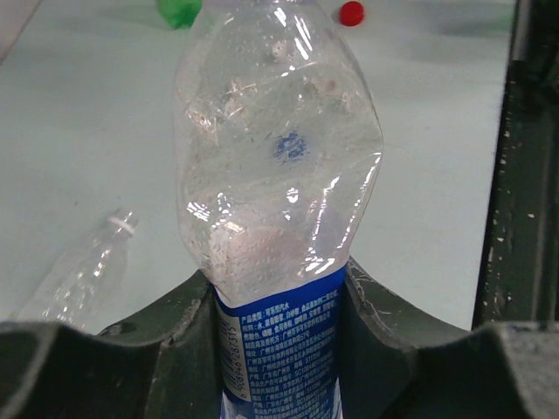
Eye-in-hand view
Say which is nearer to the lens: the surface at (184, 298) or the surface at (189, 20). Answer in a sentence.

Pretty sure it's the surface at (184, 298).

Camera-to-surface at (312, 47) range? Tell me briefly.

Estimated at 9.0 cm.

From where this photo was taken, how far away is the surface at (499, 72)? Tell me briefly.

Maybe 41.4 cm.

Which object lies further away from the lens, the surface at (509, 163) or the surface at (100, 168)? Answer in a sentence.

The surface at (100, 168) lies farther out.

Work out how far the surface at (409, 156) is from the camera's viewpoint. Tell me briefly.

39.9 cm or so.

How far does the surface at (189, 20) sit from the surface at (409, 156)? Answer in a sentence.

The distance is about 36.1 cm.

